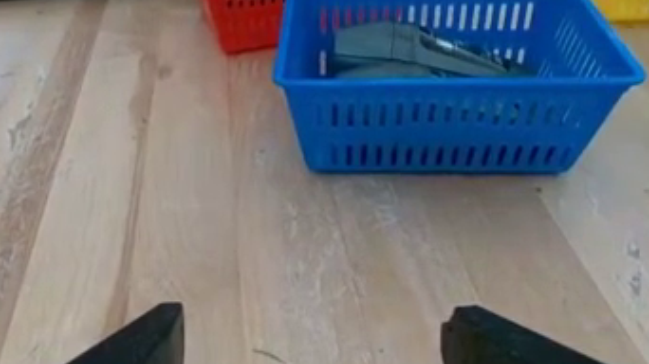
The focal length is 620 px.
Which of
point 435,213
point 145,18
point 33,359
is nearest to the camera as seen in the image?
point 33,359

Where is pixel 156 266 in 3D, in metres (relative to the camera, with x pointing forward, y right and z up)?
(0.258, -0.072, -0.036)

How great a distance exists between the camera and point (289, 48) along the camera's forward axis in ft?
0.983

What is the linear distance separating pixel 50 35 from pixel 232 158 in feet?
0.713

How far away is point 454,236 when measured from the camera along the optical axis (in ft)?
0.904

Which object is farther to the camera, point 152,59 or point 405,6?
point 152,59

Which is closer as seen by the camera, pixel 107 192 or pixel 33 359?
pixel 33 359

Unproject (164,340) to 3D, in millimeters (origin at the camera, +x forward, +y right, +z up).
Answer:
(87, -23, -23)

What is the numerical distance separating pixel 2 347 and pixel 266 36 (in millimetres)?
258

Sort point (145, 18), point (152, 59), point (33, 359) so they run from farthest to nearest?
point (145, 18)
point (152, 59)
point (33, 359)

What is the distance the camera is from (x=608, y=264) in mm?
263

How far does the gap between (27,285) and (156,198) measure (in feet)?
0.241

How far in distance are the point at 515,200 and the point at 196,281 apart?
14.9 cm

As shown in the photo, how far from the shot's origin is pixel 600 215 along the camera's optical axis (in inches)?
11.28

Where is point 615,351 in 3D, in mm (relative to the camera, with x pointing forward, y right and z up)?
(229, 102, -61)

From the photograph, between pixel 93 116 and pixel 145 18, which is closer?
pixel 93 116

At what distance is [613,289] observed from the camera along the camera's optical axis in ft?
0.826

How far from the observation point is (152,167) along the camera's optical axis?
1.030 feet

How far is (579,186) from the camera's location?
30.2 centimetres

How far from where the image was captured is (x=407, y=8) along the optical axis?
35.6cm

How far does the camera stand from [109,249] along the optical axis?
26.6 centimetres

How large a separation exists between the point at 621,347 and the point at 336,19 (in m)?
0.219

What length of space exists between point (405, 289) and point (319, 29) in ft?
0.554
